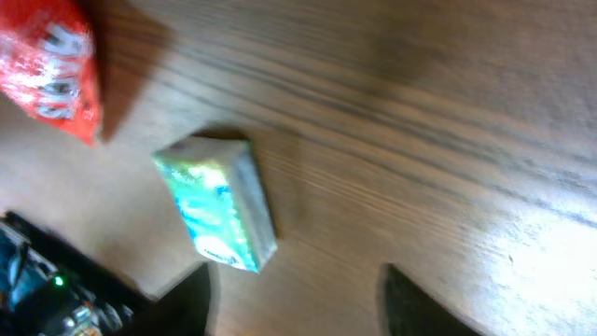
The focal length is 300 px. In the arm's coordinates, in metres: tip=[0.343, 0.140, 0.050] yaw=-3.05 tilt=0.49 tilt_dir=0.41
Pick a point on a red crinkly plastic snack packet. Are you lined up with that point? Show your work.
Red crinkly plastic snack packet: pixel (48, 70)
Going straight down, the gripper lands at: (355, 179)
Offset right in the picture ≈ -0.175 m
Offset up in the picture ≈ 0.035 m
Picture right, in the arm's axes = (cos(yaw), sin(yaw)) = (cos(-3.05), sin(-3.05)) = (-0.996, -0.091)
Picture up, in the arm's axes = (-sin(yaw), cos(yaw)) = (0.091, -0.996)
Move = offset right × picture right + offset up × picture up = -0.175 × (-0.996, -0.091) + 0.035 × (0.091, -0.996) = (0.177, -0.019) m
Goal = tip + move = (0.343, 0.140) + (0.177, -0.019) = (0.520, 0.121) m
Distance to move = √(0.177² + (-0.019)²) = 0.178 m
Lined up (within 0.02 m)? 0.178 ≥ 0.02, so no
